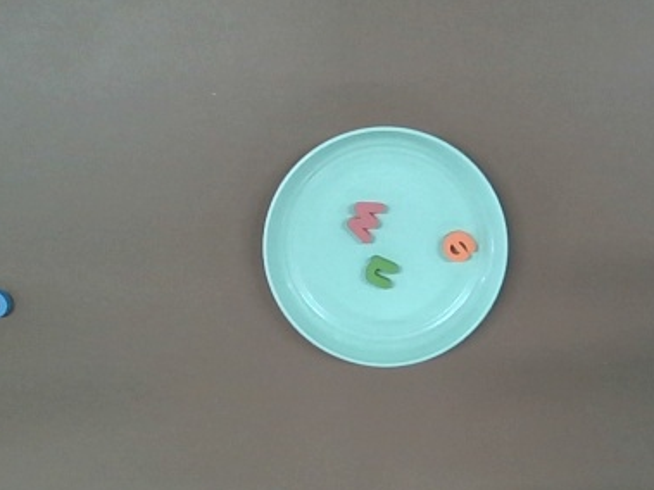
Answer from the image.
Question: Say the depth of the spot at pixel (521, 6).
Answer: 20.5 in or so.

Question: Looking at this photo, what's the depth of the spot at pixel (615, 57)?
Answer: Estimated at 20.5 in.

Question: How far away from the viewer does the spot at pixel (309, 351) sit?
Answer: I'd estimate 23.4 in.

